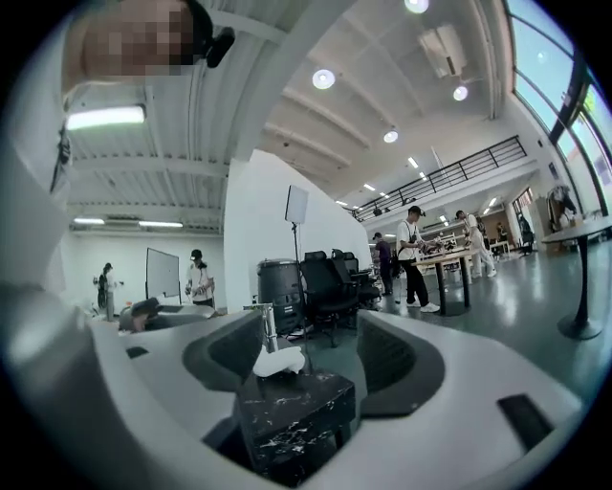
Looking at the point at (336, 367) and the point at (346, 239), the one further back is the point at (346, 239).
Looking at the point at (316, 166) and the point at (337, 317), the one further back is the point at (316, 166).
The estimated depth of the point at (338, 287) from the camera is 2.0 metres.
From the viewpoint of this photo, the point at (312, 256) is 2.2 metres away.
